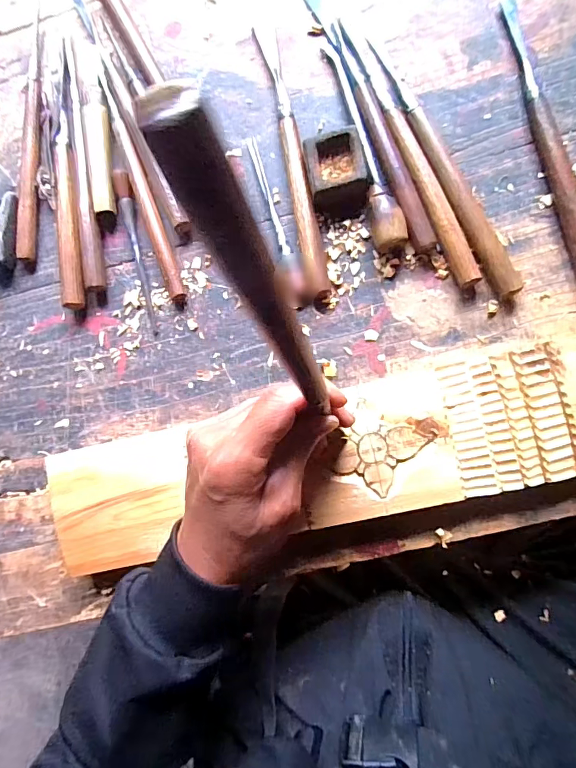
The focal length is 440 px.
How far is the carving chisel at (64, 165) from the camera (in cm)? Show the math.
Edges: (63, 53), (85, 306)
Real size ≈ 22.8 cm
Apparent size = √((85 − 63)² + (306 − 53)²) = 254 px
Depth = focal length × real size / apparent size = 440 × 22.8 / 254 = 39.5 cm
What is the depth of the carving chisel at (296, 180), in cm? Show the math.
Edges: (266, 27), (318, 301)
Real size ≈ 23.6 cm
Apparent size = √((318 − 266)² + (301 − 27)²) = 279 px
Depth = focal length × real size / apparent size = 440 × 23.6 / 279 = 37.2 cm
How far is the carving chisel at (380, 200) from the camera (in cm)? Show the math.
Edges: (335, 46), (392, 252)
Real size ≈ 17.4 cm
Apparent size = √((392 − 335)² + (252 − 46)²) = 214 px
Depth = focal length × real size / apparent size = 440 × 17.4 / 214 = 35.8 cm
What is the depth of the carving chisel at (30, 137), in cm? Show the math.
Edges: (36, 11), (33, 268)
Real size ≈ 23.8 cm
Apparent size = √((36 − 33)² + (268 − 11)²) = 257 px
Depth = focal length × real size / apparent size = 440 × 23.8 / 257 = 40.7 cm
